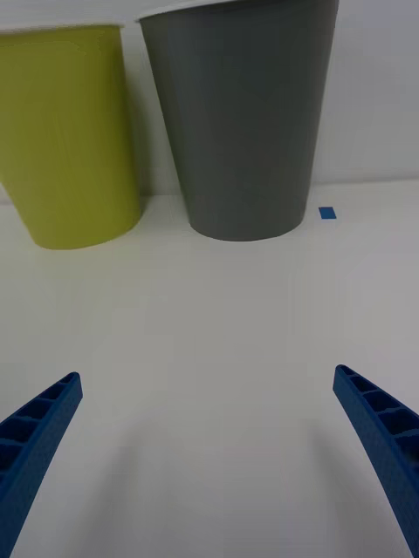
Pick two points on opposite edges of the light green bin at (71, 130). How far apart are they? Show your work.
Actual span: about 23.0 cm
Edges: (55, 28), (75, 249)
Apparent span = sqrt((75 - 55)^2 + (249 - 28)^2) = 222 px
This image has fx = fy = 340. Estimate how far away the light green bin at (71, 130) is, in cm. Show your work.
Depth = focal length * actual span / apparent span = 340 * 23.0 / 222 = 35.2 cm
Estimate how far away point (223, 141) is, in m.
0.339
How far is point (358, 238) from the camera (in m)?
0.392
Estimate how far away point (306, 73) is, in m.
0.311
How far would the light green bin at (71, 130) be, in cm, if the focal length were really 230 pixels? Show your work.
Depth = focal length * actual span / apparent span = 230 * 23.0 / 222 = 23.8 cm
